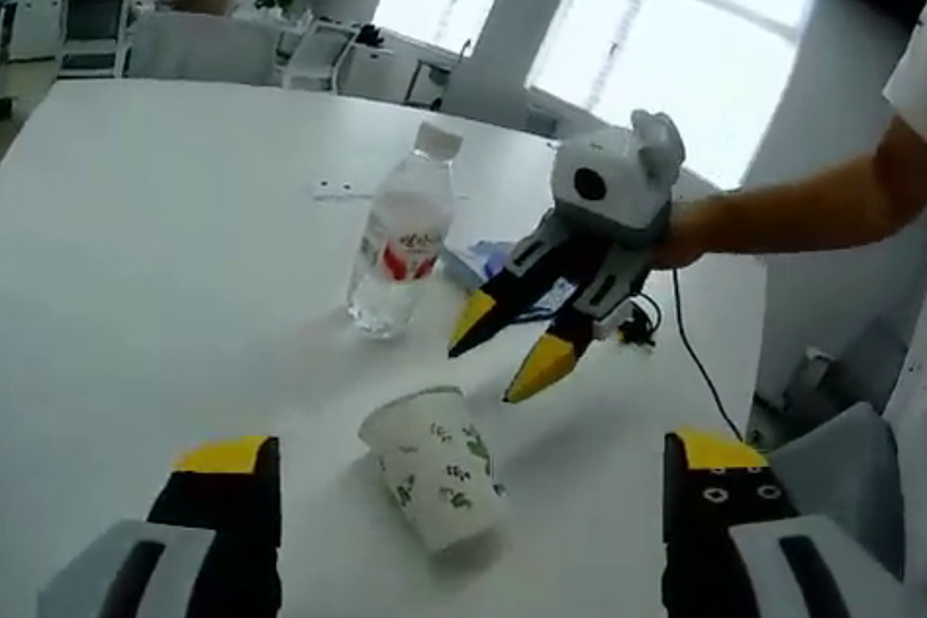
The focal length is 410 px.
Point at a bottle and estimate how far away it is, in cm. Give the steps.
Position in the image: (414, 203)
Opposite edges: (368, 217), (441, 245)
Size in the image = √((441 − 368)² + (245 − 217)²) = 78 px
Physical size ≈ 5.7 cm
Depth = focal length × physical size ÷ size in the image = 410 × 5.7 ÷ 78 = 30.0 cm
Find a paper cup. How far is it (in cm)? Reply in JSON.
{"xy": [424, 438], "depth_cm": 19.2}
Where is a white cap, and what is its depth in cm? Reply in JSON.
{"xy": [441, 144], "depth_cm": 26.9}
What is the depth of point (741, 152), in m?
2.06
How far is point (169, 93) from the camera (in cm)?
63.1
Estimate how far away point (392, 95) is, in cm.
360.5
